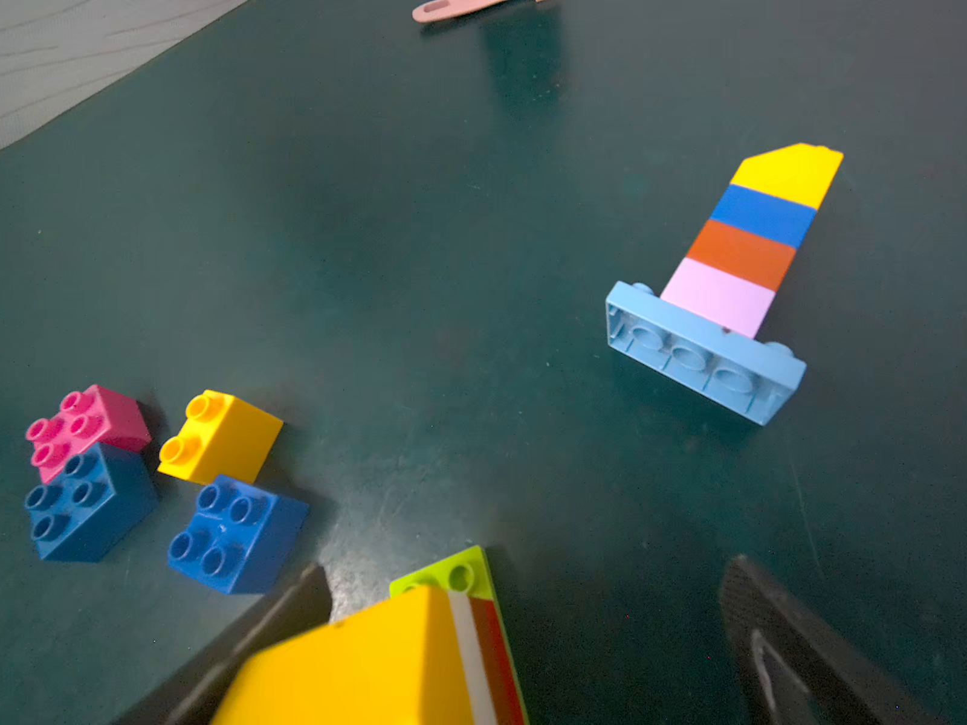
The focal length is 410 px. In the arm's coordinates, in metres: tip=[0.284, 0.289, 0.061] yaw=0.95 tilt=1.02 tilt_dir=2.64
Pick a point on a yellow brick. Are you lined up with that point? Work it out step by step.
Yellow brick: at (360, 666)
Spot straight below the gripper: (542, 600)
Error right in the picture ≈ -0.014 m
Error up in the picture ≈ -0.011 m
Picture right, in the arm's axes = (cos(yaw), sin(yaw)) = (cos(0.95), sin(0.95)) = (0.582, 0.813)
Picture up, in the arm's axes = (-sin(yaw), cos(yaw)) = (-0.813, 0.582)
Move = error right · picture right + error up · picture up = -0.014 · (0.582, 0.813) + (-0.011) · (-0.813, 0.582) = (0.001, -0.018) m
Target = tip + move = (0.284, 0.289) + (0.001, -0.018) = (0.285, 0.271) m
Distance to move = √(0.001² + (-0.018)²) = 0.018 m
Lined up (within 0.02 m)? 0.018 < 0.02, so yes
